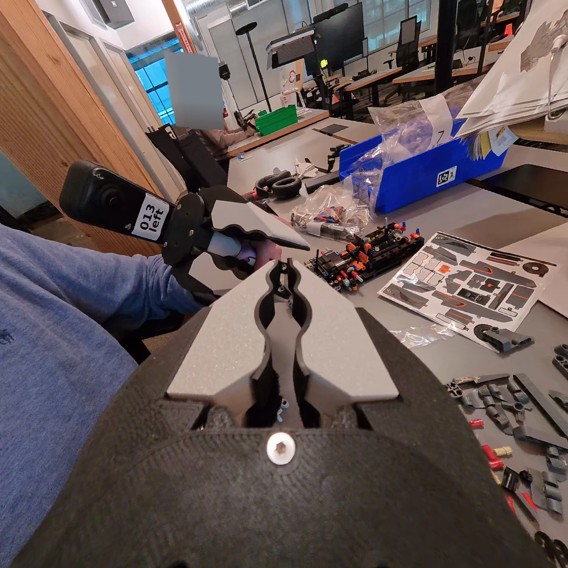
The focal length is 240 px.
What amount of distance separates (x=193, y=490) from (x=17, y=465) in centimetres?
27.0

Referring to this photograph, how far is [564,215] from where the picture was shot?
0.370 m

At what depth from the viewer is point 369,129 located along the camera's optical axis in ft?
3.575

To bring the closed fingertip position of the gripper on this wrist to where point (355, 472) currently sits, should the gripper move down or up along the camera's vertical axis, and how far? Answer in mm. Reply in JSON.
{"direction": "down", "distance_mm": 51}

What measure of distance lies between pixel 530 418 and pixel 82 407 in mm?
428

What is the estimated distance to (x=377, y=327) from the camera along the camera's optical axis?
86 mm

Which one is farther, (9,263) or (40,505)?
(9,263)

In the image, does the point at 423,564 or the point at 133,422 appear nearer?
the point at 423,564

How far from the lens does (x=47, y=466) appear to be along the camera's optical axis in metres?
0.205

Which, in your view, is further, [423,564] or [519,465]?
[519,465]

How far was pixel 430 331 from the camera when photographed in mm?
293

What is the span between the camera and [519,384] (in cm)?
22.8

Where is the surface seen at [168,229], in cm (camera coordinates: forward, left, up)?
(24.0, 11.6, 5.5)

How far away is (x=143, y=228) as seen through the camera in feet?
0.720

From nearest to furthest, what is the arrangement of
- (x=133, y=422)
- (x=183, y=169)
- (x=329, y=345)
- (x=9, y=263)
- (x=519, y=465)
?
(x=133, y=422)
(x=329, y=345)
(x=519, y=465)
(x=9, y=263)
(x=183, y=169)

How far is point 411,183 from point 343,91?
4.045m

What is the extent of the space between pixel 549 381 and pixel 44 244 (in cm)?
59.7

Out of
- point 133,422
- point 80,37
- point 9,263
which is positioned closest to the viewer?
point 133,422

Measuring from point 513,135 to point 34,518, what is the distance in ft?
2.314

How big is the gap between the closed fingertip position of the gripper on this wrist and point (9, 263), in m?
0.325

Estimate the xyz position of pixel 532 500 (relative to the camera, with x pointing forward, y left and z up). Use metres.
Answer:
(0.175, -0.182, -0.159)

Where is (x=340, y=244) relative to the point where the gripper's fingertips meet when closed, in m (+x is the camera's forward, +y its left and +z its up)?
(0.336, -0.115, 0.066)

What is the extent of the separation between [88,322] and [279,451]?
1.156 ft

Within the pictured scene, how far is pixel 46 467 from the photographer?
205 mm

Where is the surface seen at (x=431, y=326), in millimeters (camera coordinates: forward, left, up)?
(299, -184, -53)

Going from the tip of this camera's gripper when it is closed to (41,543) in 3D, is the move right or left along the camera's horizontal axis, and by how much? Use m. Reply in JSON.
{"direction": "left", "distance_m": 0.042}

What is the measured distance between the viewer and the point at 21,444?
199 millimetres
